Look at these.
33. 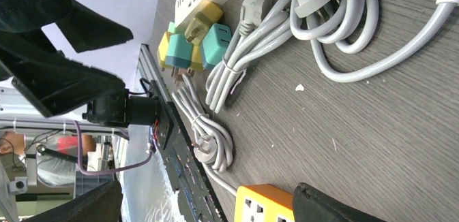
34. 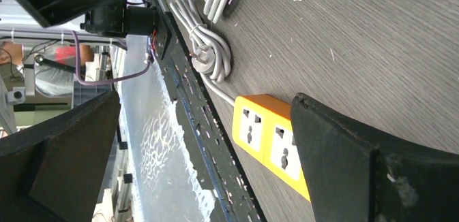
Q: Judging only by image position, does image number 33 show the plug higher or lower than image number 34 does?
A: Lower
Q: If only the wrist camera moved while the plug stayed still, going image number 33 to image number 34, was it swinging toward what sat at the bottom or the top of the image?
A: The bottom
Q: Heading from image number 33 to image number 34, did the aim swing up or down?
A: Down
